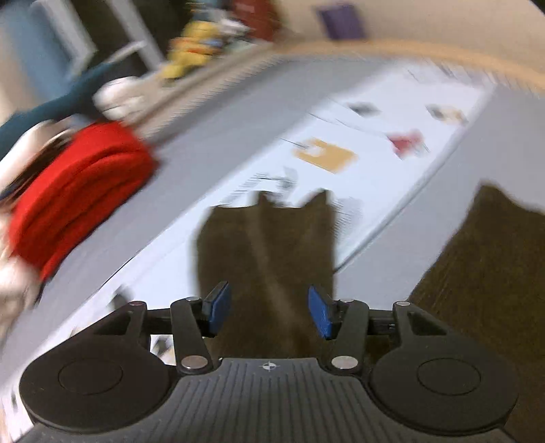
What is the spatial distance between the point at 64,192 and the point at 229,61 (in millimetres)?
996

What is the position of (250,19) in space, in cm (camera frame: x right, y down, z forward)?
(-10.2, -112.9, 103.1)

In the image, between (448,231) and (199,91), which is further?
(199,91)

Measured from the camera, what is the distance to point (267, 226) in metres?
0.376

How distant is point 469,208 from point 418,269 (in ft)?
0.405

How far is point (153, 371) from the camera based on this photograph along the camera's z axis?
0.050 meters

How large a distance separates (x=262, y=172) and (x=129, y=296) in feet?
1.194

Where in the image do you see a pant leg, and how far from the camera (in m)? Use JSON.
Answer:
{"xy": [266, 245], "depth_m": 0.354}

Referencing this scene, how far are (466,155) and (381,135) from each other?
17.2 centimetres

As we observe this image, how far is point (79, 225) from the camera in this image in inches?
24.67

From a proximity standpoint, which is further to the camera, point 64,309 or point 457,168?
point 64,309

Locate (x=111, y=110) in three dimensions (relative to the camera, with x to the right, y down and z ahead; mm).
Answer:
(-753, -565, 956)

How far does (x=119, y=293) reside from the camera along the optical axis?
45.3 centimetres

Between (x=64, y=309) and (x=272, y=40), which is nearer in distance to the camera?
(x=64, y=309)

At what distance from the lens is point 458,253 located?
0.239 meters

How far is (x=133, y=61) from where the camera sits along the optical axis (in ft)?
4.762

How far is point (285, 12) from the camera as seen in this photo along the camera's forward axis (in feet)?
3.346

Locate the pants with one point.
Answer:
(493, 266)

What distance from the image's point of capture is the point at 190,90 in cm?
107.9
